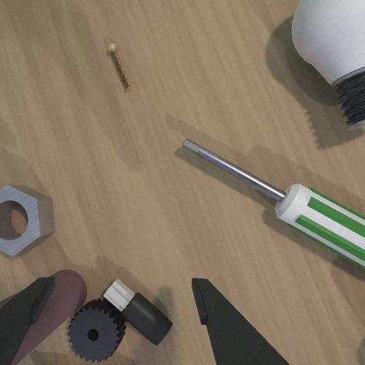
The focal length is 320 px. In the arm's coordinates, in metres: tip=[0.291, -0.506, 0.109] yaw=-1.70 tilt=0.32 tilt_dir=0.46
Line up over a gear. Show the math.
Gear: pixel (99, 321)
Spot straight below the gripper: (143, 260)
Error right in the picture ≈ -0.023 m
Error up in the picture ≈ -0.033 m
Picture right, in the arm's axes = (cos(yaw), sin(yaw)) = (cos(-1.70), sin(-1.70)) = (-0.129, -0.992)
Picture up, in the arm's axes = (-sin(yaw), cos(yaw)) = (0.992, -0.129)
Move = error right × picture right + error up × picture up = -0.023 × (-0.129, -0.992) + (-0.033) × (0.992, -0.129) = (-0.030, 0.027) m
Target = tip + move = (0.291, -0.506) + (-0.030, 0.027) = (0.261, -0.479) m
Distance to move = √((-0.030)² + 0.027²) = 0.040 m
Lined up before moving (within 0.02 m)? 0.040 ≥ 0.02, so no
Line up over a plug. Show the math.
Plug: pixel (139, 312)
Spot straight below the gripper: (143, 260)
Error right in the picture ≈ 0.001 m
Error up in the picture ≈ -0.027 m
Picture right, in the arm's axes = (cos(yaw), sin(yaw)) = (cos(-1.70), sin(-1.70)) = (-0.129, -0.992)
Picture up, in the arm's axes = (-sin(yaw), cos(yaw)) = (0.992, -0.129)
Move = error right × picture right + error up × picture up = 0.001 × (-0.129, -0.992) + (-0.027) × (0.992, -0.129) = (-0.027, 0.002) m
Target = tip + move = (0.291, -0.506) + (-0.027, 0.002) = (0.264, -0.504) m
Distance to move = √((-0.027)² + 0.002²) = 0.027 m
Lined up before moving (within 0.02 m)? 0.027 ≥ 0.02, so no
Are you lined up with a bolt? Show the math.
Bolt: pixel (119, 64)
Spot straight below the gripper: (143, 260)
Error right in the picture ≈ -0.017 m
Error up in the picture ≈ 0.124 m
Picture right, in the arm's axes = (cos(yaw), sin(yaw)) = (cos(-1.70), sin(-1.70)) = (-0.129, -0.992)
Picture up, in the arm's axes = (-sin(yaw), cos(yaw)) = (0.992, -0.129)
Move = error right × picture right + error up × picture up = -0.017 × (-0.129, -0.992) + 0.124 × (0.992, -0.129) = (0.125, 0.001) m
Target = tip + move = (0.291, -0.506) + (0.125, 0.001) = (0.416, -0.505) m
Distance to move = √(0.125² + 0.001²) = 0.125 m
Lined up (within 0.02 m)? 0.125 ≥ 0.02, so no
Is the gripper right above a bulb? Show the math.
Bulb: pixel (350, 53)
Spot straight below the gripper: (143, 260)
Error right in the picture ≈ 0.105 m
Error up in the picture ≈ 0.109 m
Picture right, in the arm's axes = (cos(yaw), sin(yaw)) = (cos(-1.70), sin(-1.70)) = (-0.129, -0.992)
Picture up, in the arm's axes = (-sin(yaw), cos(yaw)) = (0.992, -0.129)
Move = error right × picture right + error up × picture up = 0.105 × (-0.129, -0.992) + 0.109 × (0.992, -0.129) = (0.095, -0.118) m
Target = tip + move = (0.291, -0.506) + (0.095, -0.118) = (0.386, -0.624) m
Distance to move = √(0.095² + (-0.118)²) = 0.151 m
Lined up (within 0.02 m)? 0.151 ≥ 0.02, so no
